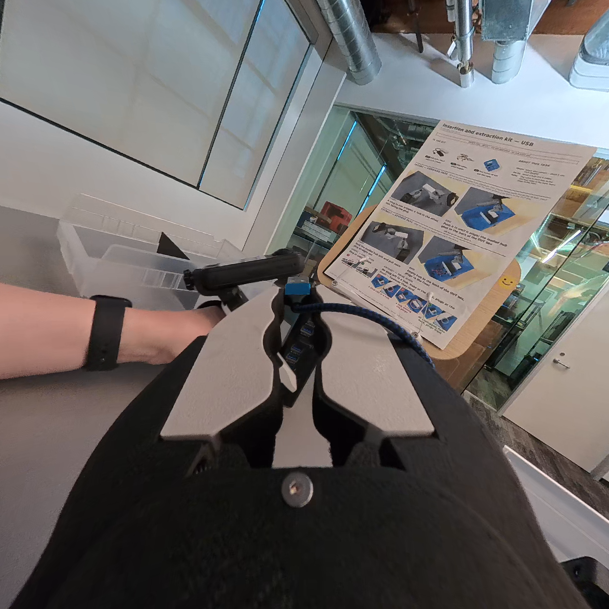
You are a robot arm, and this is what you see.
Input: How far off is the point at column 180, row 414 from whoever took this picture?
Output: The point at column 180, row 414 sits about 6.8cm away.
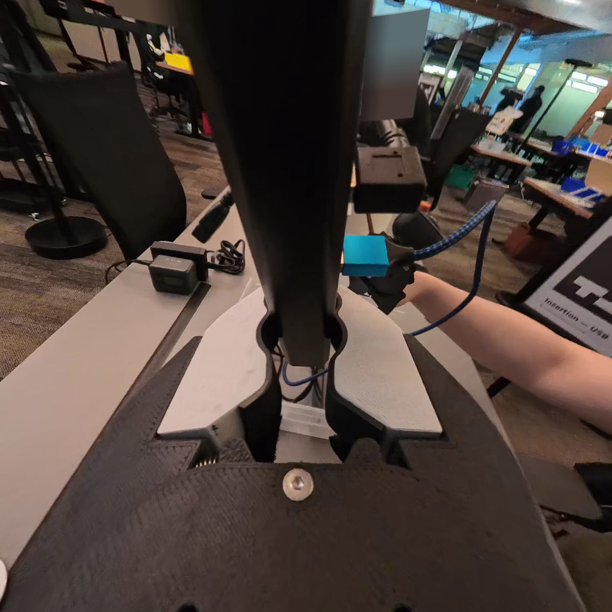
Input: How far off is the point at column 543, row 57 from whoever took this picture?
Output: The point at column 543, row 57 sits about 463.8cm away.
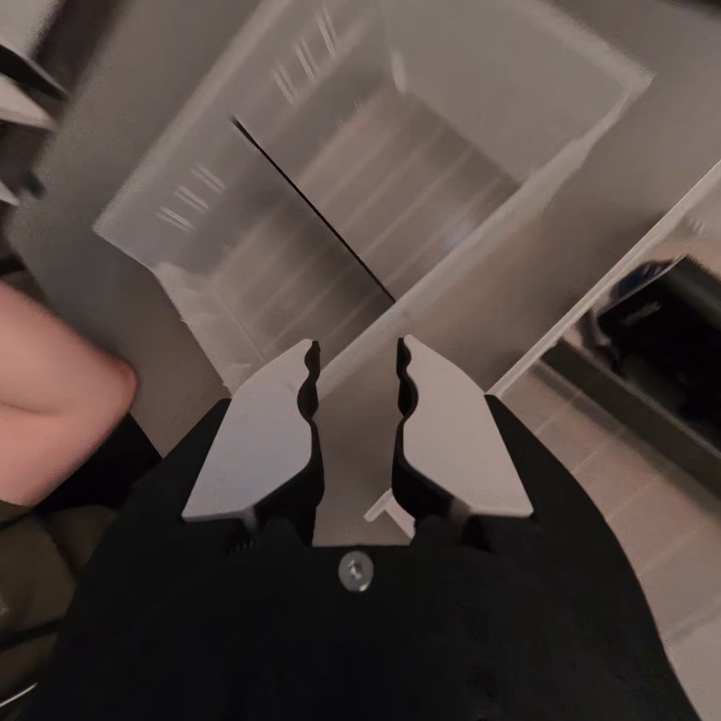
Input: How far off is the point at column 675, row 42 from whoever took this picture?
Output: The point at column 675, row 42 sits about 21.1cm away.
